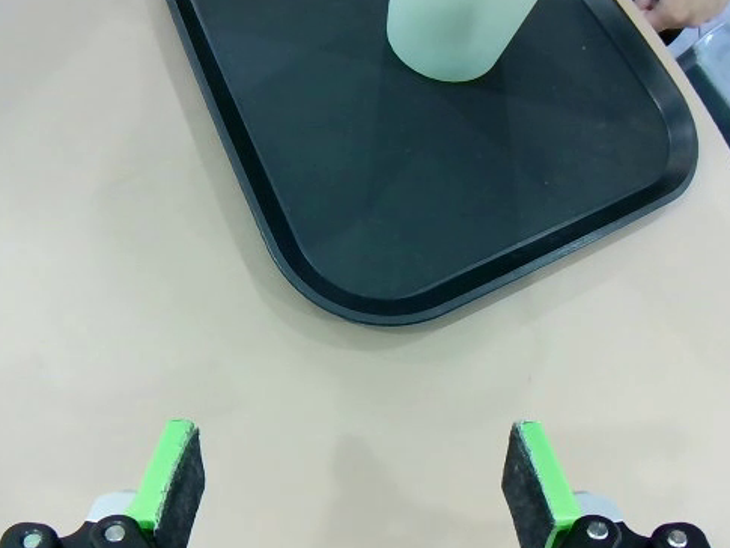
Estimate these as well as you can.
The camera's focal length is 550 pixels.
the spot at 666,484 camera range (cm)	24.8
the spot at 726,39 z distance from camera (cm)	92.5
distance camera to the spot at 446,205 (cm)	26.9
nearest pick (the spot at 94,437, the spot at 185,491)	spot at 185,491
distance camera to the spot at 77,77 (cm)	27.2
the spot at 533,74 distance to camera (cm)	29.5
